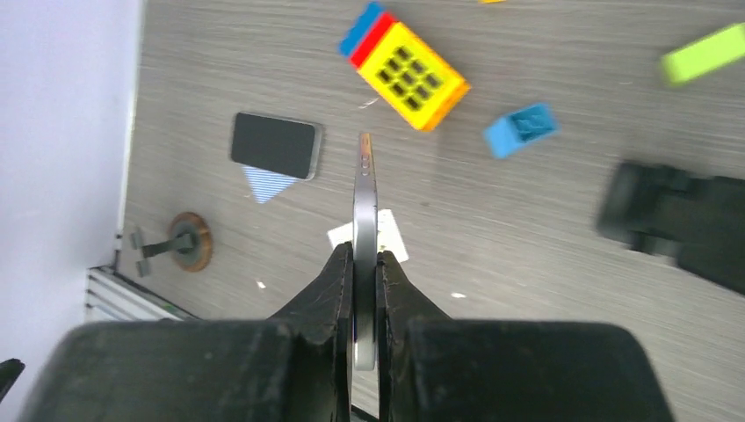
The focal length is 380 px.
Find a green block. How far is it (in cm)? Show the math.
Location: (710, 53)
Endpoints: (701, 40), (714, 69)
Span in pixels = sqrt((714 - 701)^2 + (69 - 40)^2) = 32 px
Actual span ≈ 2.5 cm
Depth = focal length * actual span / span in pixels = 380 * 2.5 / 32 = 29.7 cm
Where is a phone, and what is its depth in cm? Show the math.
Location: (275, 147)
Endpoints: (269, 171), (280, 118)
Span in pixels = sqrt((280 - 269)^2 + (171 - 118)^2) = 54 px
Actual span ≈ 7.0 cm
Depth = focal length * actual span / span in pixels = 380 * 7.0 / 54 = 49.3 cm
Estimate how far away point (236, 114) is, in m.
0.522
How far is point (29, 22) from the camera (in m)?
0.537
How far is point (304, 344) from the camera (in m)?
0.040
